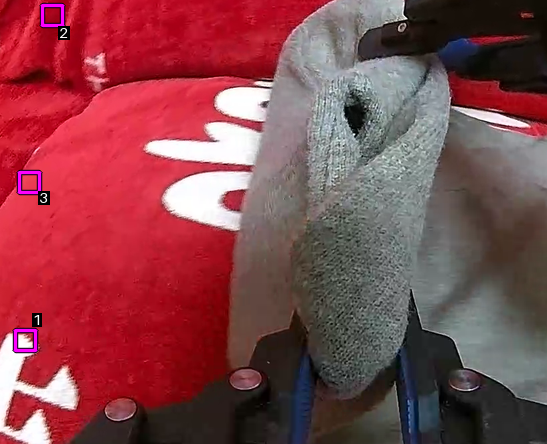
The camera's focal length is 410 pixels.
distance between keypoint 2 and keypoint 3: 19 cm
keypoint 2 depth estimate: 36 cm
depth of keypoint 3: 30 cm
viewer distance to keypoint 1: 19 cm
